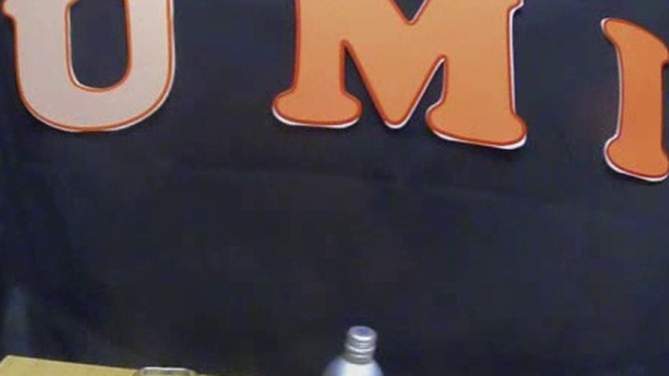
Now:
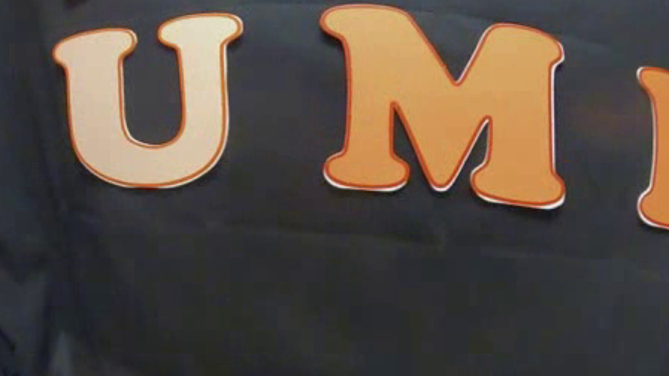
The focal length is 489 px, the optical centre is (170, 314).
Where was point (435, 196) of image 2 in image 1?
[389, 133]
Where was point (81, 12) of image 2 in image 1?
out of view
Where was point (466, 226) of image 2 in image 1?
[424, 165]
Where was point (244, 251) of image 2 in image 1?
[193, 194]
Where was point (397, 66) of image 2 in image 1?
[348, 6]
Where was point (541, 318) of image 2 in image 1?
[507, 263]
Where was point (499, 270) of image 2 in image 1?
[461, 212]
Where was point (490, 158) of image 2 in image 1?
[446, 97]
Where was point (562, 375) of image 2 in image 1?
[532, 323]
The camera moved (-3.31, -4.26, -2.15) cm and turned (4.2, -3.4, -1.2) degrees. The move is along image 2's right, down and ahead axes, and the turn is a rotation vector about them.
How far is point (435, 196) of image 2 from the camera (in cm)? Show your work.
Match in image 1: (389, 133)
Lens distortion: too large to triangulate
Depth by eye ≈ 61.5 cm
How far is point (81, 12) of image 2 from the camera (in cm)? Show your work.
Match in image 1: out of view, so can't triangulate
Depth by eye ≈ 69.4 cm
